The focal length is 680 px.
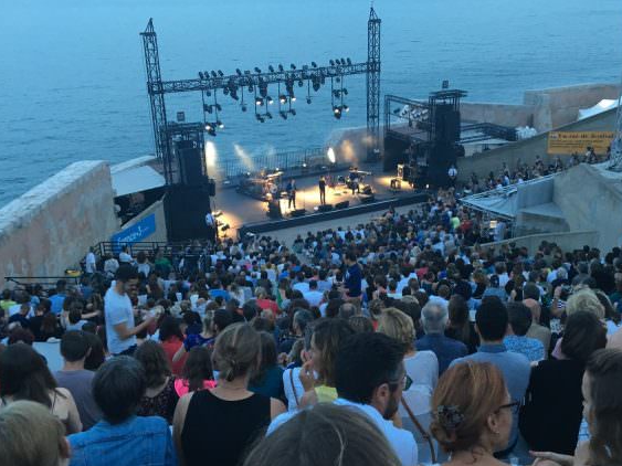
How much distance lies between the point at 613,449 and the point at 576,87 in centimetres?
3680

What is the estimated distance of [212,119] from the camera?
78.3 meters

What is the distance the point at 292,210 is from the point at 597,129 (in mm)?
12498

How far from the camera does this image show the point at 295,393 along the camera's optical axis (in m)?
3.86

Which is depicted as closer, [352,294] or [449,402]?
[449,402]

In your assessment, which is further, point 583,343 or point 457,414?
point 583,343

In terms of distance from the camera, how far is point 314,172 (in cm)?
3428

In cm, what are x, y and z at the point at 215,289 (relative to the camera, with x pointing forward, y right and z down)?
(1098, -152, 92)

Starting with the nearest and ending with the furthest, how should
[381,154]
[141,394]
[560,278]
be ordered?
1. [141,394]
2. [560,278]
3. [381,154]

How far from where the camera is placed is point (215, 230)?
25083 millimetres

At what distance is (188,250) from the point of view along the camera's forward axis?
67.4 feet

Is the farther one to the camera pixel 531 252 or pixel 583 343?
pixel 531 252

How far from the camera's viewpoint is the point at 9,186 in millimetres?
51881

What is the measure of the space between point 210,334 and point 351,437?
5382 millimetres

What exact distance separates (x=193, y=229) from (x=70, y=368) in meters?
20.1

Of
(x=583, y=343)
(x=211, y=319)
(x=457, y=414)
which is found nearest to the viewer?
(x=457, y=414)

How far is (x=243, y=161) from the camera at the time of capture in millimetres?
41882

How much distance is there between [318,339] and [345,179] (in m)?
28.8

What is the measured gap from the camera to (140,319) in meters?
8.54

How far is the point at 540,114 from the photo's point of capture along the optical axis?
118 ft

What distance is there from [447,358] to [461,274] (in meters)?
5.84

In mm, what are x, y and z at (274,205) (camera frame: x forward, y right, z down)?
(28137, -1489, -1103)

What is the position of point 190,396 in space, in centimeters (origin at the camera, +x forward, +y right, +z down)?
(321, -57, 77)
